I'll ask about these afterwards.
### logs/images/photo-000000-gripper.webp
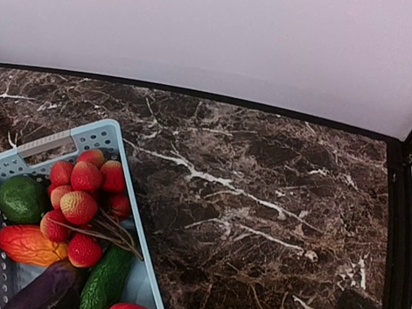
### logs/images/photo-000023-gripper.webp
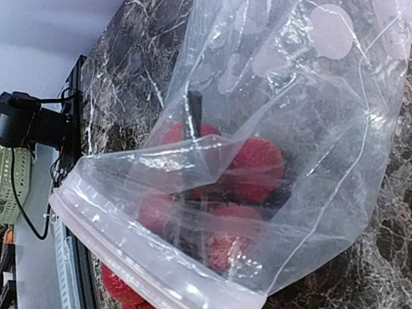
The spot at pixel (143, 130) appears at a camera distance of 12.2 inches.
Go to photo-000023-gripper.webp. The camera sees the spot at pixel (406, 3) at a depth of 5.3 inches.
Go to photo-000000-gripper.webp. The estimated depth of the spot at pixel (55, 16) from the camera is 19.5 inches.
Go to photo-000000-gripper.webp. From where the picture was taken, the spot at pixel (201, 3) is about 15.7 inches away.
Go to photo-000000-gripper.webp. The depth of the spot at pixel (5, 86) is 22.2 inches.
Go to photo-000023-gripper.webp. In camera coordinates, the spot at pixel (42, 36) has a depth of 21.5 inches.
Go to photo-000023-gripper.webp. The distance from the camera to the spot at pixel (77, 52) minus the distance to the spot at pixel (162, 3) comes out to 9.5 inches.
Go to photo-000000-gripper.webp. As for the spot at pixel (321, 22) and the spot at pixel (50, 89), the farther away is the spot at pixel (50, 89).
